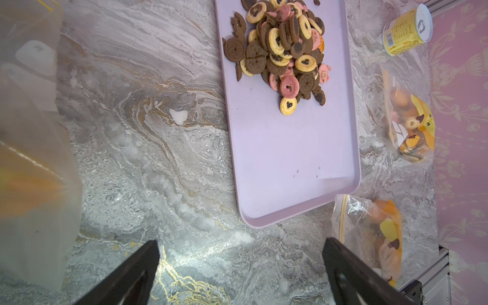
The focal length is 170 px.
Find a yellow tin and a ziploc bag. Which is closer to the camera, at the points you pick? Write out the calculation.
Yellow tin: pixel (409, 31), depth ≈ 36.8 cm
Ziploc bag: pixel (366, 223), depth ≈ 29.2 cm
Depths: 29.2 < 36.8
Closer to the camera: ziploc bag
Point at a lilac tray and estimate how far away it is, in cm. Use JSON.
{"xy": [295, 154], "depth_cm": 28.5}
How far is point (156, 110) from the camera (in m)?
0.201
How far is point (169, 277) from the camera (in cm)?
20.3
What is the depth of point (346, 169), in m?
0.340
